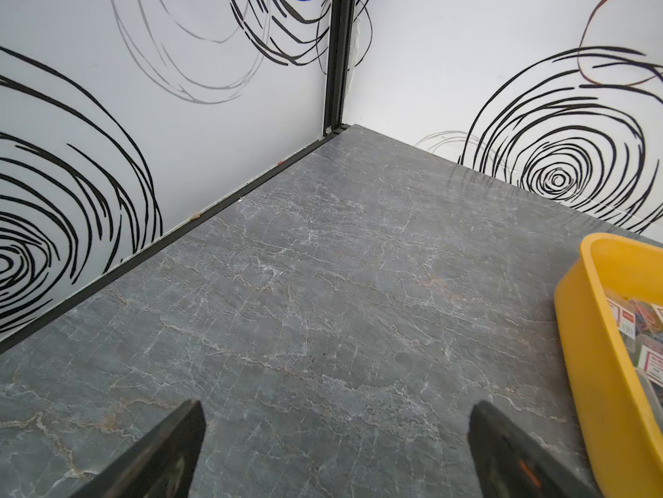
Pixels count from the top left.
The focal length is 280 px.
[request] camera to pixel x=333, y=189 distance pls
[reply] 40.9 cm
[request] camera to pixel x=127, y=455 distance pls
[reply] 6.9 cm
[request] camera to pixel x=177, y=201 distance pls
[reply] 37.8 cm
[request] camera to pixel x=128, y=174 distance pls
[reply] 31.3 cm
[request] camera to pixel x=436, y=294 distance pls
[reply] 29.8 cm
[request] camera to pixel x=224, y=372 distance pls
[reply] 22.3 cm
